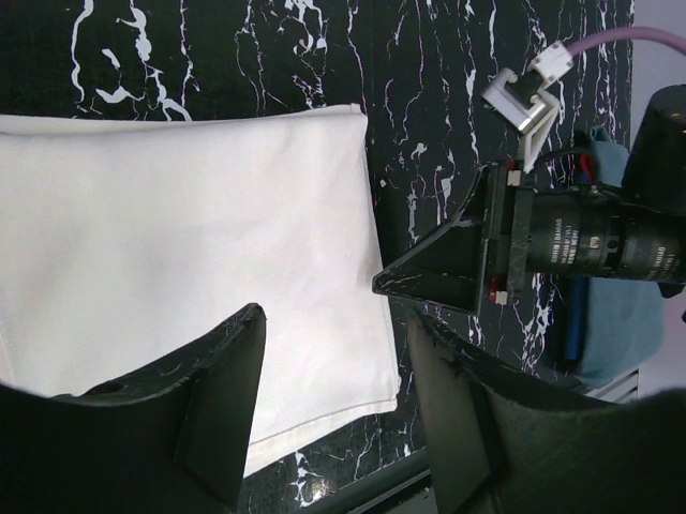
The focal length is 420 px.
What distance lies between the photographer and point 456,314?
1.389 feet

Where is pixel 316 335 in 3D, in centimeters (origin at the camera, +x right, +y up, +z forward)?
(-2.2, -5.8, 32.6)

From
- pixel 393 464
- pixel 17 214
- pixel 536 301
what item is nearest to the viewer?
pixel 17 214

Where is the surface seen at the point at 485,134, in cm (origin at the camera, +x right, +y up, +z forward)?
(14.5, 13.1, 43.1)

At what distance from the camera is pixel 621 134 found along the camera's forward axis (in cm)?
61.5

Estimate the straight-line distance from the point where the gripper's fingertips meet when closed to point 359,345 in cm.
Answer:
20.0

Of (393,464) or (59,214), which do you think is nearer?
(59,214)

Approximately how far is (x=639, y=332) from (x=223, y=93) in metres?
0.614

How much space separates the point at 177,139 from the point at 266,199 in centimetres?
6.8

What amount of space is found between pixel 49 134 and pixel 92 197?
1.48 inches

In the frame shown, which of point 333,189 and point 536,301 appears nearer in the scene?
point 333,189

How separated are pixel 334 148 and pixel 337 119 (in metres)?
0.022

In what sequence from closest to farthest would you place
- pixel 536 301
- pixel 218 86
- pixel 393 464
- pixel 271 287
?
pixel 218 86 → pixel 271 287 → pixel 393 464 → pixel 536 301

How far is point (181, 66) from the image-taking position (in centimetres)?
25.6

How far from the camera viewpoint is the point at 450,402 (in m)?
0.095

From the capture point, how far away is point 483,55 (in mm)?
422

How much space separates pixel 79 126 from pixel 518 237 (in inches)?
10.20

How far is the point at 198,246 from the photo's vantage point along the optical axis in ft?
0.886

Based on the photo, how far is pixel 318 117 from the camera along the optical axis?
311 millimetres

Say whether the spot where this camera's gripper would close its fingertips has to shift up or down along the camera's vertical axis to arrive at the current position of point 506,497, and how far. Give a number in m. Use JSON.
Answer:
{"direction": "down", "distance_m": 0.019}

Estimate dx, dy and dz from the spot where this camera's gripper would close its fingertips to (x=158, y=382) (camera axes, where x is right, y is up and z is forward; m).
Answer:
(-0.033, -0.003, -0.072)

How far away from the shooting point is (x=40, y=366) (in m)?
0.225

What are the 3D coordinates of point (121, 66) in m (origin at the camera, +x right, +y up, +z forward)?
(-0.128, 0.111, 0.237)

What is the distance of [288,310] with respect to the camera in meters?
0.311

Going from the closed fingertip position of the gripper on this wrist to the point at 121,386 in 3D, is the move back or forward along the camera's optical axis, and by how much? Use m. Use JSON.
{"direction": "back", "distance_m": 0.075}

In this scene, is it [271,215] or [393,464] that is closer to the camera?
[271,215]

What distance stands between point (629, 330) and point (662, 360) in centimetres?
20.9
